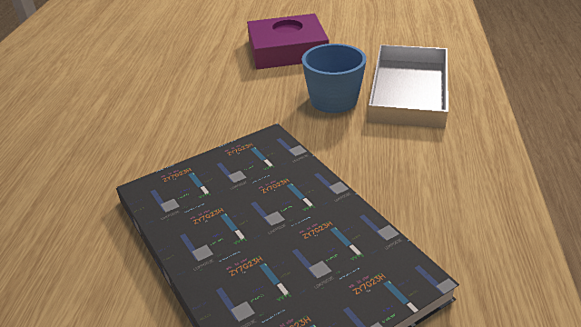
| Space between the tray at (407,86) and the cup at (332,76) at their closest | 1.1 cm |
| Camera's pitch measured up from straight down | 51 degrees |
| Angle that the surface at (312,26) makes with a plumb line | 90 degrees |
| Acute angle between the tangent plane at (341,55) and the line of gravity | 7 degrees |
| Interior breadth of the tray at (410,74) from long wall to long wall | 7.2 cm |
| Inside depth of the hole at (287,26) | 0.7 cm |
